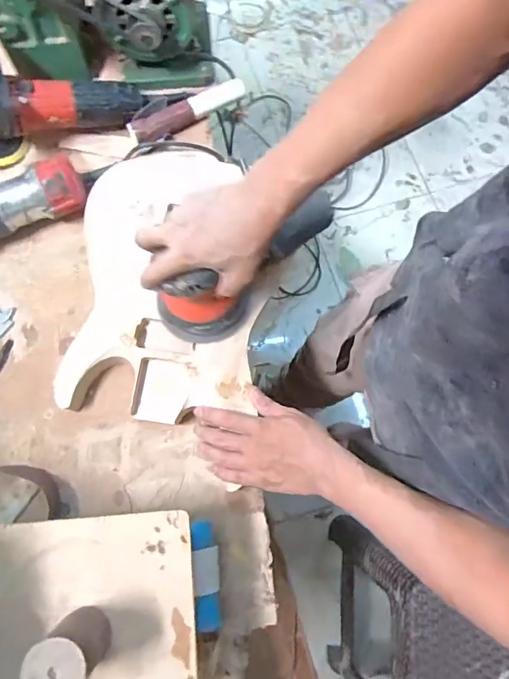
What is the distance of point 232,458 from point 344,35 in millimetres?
1656

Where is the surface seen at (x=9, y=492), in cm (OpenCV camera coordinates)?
(-31.2, 19.5, 59.0)

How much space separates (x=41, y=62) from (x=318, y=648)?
4.564 feet

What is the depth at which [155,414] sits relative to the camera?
1.938 ft

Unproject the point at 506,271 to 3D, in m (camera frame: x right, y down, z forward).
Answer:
(0.134, -0.036, 0.252)

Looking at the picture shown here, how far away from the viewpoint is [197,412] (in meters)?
0.580

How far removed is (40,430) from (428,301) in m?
0.508

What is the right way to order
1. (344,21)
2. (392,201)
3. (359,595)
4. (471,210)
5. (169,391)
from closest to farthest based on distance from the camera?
(471,210) < (169,391) < (359,595) < (392,201) < (344,21)

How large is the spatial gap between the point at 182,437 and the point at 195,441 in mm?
18

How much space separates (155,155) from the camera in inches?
27.36

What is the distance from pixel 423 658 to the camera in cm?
78.9

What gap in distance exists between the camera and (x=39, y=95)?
24.97 inches

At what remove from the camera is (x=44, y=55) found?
0.659 m

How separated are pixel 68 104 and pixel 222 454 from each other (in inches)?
21.09

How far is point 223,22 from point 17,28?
1.263 meters

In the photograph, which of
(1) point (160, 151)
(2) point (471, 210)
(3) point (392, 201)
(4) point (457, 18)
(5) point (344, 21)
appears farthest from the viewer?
(5) point (344, 21)

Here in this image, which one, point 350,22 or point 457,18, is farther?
point 350,22

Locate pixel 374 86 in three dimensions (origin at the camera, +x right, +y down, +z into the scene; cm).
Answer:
(9.2, -19.5, 35.9)

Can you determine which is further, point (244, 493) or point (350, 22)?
point (350, 22)

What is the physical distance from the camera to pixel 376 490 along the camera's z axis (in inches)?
17.75

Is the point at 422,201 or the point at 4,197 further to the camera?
the point at 422,201

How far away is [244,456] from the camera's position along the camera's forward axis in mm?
554

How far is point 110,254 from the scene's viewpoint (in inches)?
25.24
